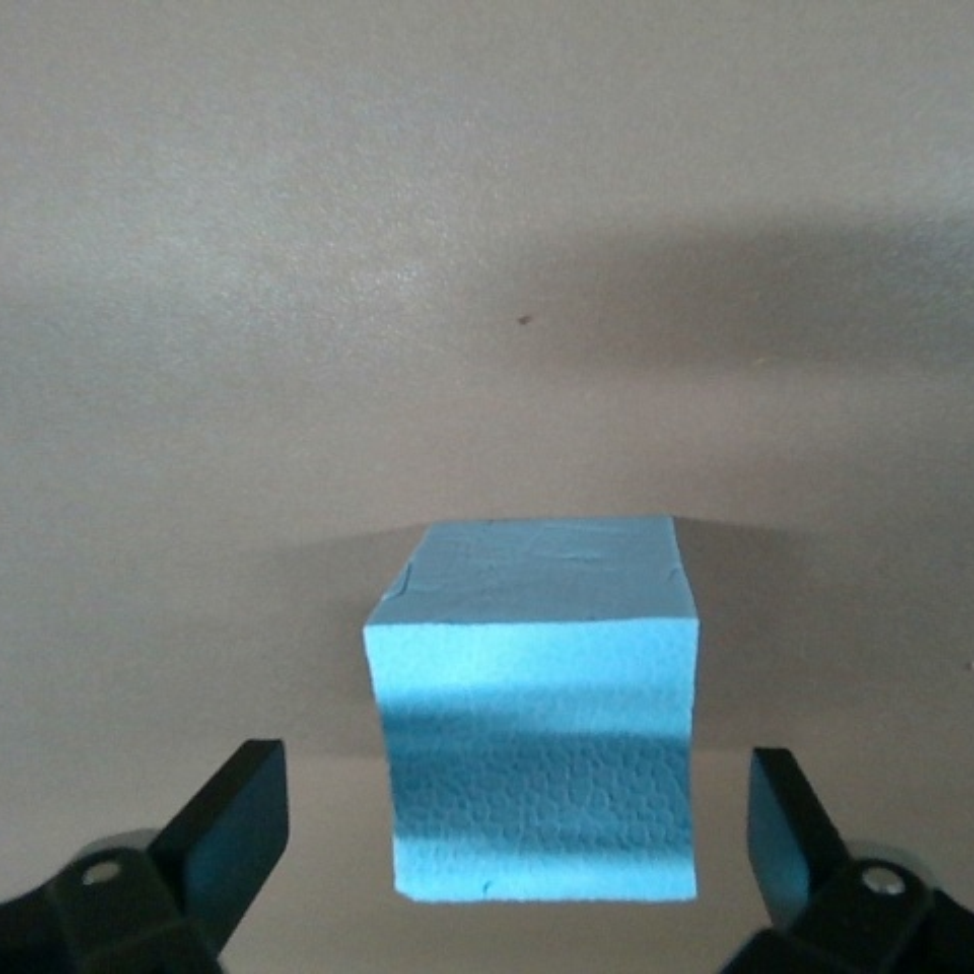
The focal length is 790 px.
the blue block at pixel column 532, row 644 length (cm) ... 8
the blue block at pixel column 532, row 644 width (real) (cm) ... 5
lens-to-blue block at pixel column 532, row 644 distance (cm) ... 13
